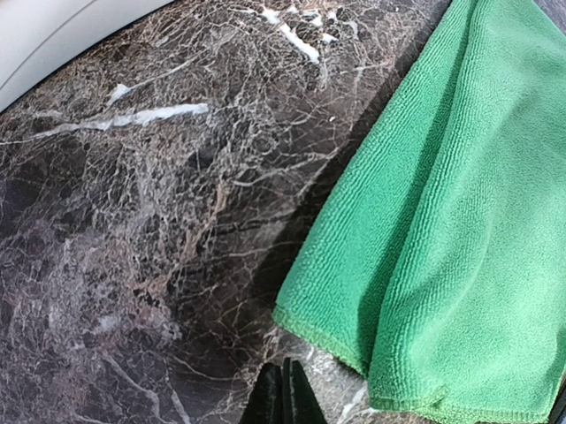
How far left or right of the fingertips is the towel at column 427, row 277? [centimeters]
Maybe 5.5 cm to the right.
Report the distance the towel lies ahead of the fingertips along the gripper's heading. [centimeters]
2.3 cm more.
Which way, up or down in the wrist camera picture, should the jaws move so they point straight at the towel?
That's a move up.
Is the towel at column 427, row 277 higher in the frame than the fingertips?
Yes.
